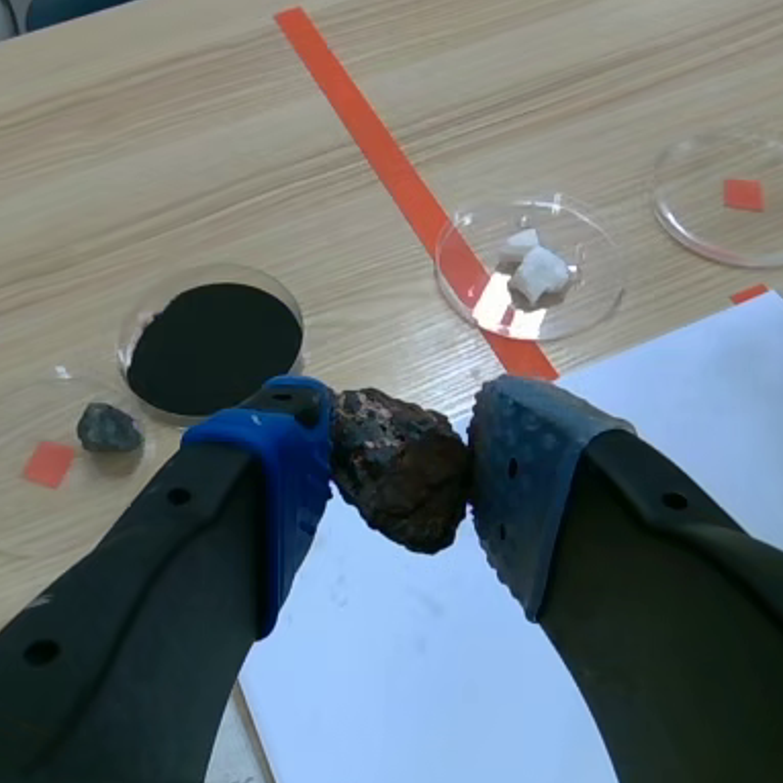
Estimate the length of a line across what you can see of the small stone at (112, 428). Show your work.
Physical size ≈ 2.6 cm
Opposite edges: (76, 428), (135, 428)
Apparent size = 135 − 76 = 59 px
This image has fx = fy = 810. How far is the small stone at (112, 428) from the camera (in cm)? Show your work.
Depth = focal length × physical size / apparent size = 810 × 2.6 / 59 = 35.7 cm
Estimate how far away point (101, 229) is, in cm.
44.3
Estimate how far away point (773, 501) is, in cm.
32.9
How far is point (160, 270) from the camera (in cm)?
42.3
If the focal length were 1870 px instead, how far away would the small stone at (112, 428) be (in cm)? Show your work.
Depth = focal length × physical size / apparent size = 1870 × 2.6 / 59 = 82.4 cm
